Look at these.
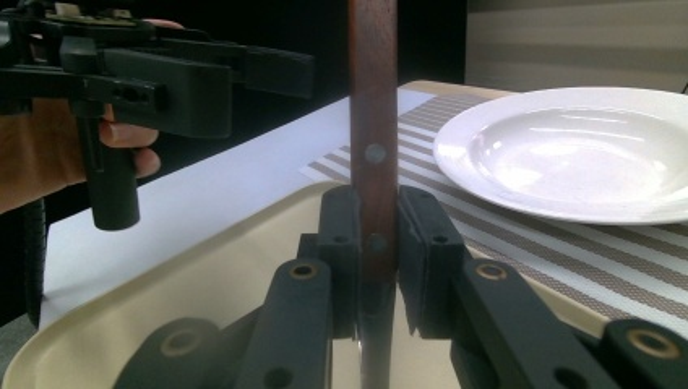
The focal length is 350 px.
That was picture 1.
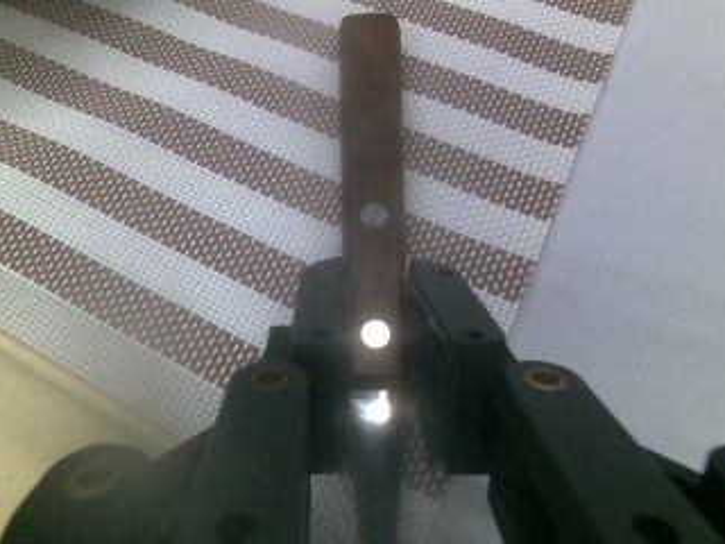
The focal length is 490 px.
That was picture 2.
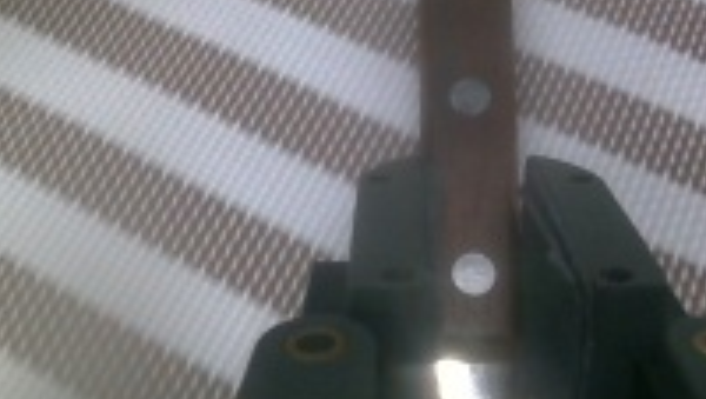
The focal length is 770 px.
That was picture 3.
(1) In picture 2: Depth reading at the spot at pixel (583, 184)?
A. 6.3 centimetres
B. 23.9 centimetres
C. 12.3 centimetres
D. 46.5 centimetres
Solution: C
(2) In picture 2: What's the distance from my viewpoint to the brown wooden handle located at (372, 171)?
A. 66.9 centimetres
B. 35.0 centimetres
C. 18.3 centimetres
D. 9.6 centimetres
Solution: D
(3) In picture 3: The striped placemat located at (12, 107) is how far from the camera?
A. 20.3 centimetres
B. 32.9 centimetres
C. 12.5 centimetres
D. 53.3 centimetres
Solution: C
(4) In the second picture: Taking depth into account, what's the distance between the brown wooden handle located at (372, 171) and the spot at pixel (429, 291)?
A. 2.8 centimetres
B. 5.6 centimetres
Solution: A
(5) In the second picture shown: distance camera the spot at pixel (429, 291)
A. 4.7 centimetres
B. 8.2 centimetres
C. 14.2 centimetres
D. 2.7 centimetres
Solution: B
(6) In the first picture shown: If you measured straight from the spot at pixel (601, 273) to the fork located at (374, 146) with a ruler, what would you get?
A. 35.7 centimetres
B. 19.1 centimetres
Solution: B
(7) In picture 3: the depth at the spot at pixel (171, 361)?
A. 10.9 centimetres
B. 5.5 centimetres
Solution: A
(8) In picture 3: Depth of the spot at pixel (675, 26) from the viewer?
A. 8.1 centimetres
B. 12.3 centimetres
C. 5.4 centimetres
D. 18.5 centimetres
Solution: B
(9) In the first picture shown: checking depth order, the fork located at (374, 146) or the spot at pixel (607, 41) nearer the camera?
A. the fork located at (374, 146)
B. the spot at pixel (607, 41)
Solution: A
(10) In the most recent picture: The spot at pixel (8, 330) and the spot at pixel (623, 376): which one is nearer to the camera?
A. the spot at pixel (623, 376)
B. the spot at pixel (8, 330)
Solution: A
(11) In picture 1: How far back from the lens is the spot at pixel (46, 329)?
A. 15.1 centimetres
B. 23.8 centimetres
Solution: B
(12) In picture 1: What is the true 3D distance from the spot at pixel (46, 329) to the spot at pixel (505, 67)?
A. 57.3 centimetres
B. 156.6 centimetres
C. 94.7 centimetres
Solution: B
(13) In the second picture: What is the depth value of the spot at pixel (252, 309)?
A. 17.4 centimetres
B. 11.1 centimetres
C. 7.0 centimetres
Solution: B
